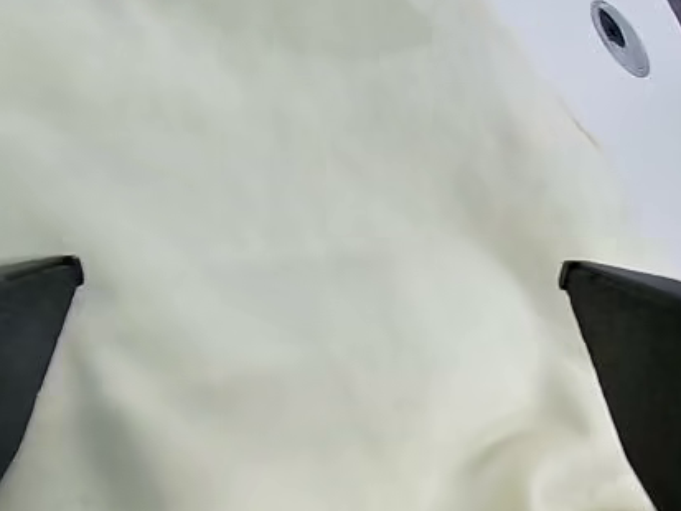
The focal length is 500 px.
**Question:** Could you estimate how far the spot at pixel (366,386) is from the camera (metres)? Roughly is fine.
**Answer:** approximately 0.12 meters

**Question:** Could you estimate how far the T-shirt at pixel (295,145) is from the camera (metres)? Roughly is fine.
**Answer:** approximately 0.14 meters

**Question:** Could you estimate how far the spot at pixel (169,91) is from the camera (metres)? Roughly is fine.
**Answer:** approximately 0.12 meters

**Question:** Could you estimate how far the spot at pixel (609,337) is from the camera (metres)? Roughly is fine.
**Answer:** approximately 0.09 meters

